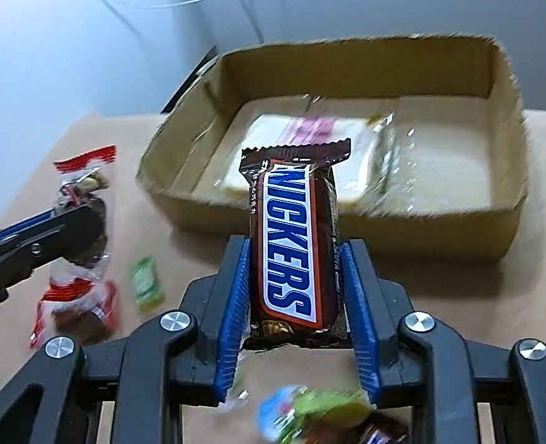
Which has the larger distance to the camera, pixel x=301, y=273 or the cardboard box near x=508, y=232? cardboard box near x=508, y=232
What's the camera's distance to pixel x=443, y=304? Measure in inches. 8.3
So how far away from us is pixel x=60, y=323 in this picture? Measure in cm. 25.3
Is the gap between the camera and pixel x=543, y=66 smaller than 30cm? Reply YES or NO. NO
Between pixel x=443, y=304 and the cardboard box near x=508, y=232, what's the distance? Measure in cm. 5.8
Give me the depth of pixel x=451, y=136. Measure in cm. 27.2
